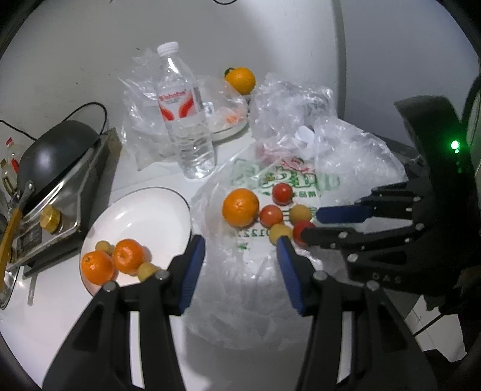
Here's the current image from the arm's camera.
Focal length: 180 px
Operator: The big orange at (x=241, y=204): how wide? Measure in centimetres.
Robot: 4.0 cm
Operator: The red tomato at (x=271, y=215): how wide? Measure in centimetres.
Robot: 2.6 cm
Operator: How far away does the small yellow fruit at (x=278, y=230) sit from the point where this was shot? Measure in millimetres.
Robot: 187 mm
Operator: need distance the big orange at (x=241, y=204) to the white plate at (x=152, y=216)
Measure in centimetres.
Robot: 13.6 cm
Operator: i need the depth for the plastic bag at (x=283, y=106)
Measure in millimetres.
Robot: 263 mm
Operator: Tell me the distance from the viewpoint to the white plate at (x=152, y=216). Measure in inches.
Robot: 9.6 in
